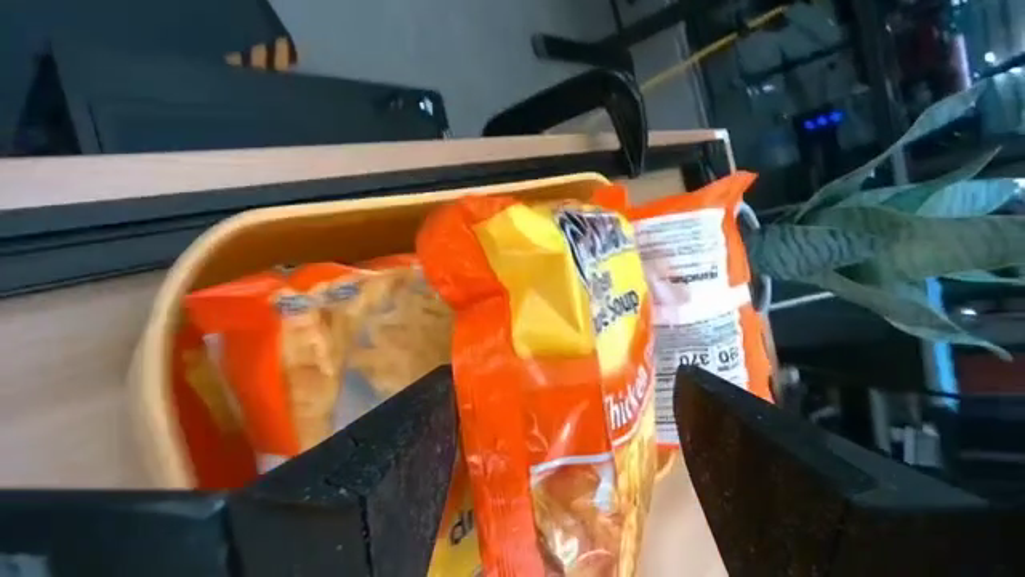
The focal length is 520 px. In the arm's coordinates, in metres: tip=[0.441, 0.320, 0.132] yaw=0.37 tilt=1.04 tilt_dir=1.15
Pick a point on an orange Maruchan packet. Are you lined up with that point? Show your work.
Orange Maruchan packet: at (545, 399)
Spot straight below the gripper: (565, 384)
Offset right in the picture ≈ -0.003 m
Offset up in the picture ≈ -0.003 m
Picture right, in the arm's axes = (cos(yaw), sin(yaw)) = (cos(0.37), sin(0.37)) = (0.932, 0.362)
Picture up, in the arm's axes = (-sin(yaw), cos(yaw)) = (-0.362, 0.932)
Move = offset right × picture right + offset up × picture up = -0.003 × (0.932, 0.362) + (-0.003) × (-0.362, 0.932) = (-0.002, -0.004) m
Goal = tip + move = (0.441, 0.320) + (-0.002, -0.004) = (0.439, 0.316) m
Distance to move = √((-0.002)² + (-0.004)²) = 0.004 m
Lined up (within 0.02 m)? 0.004 < 0.02, so yes
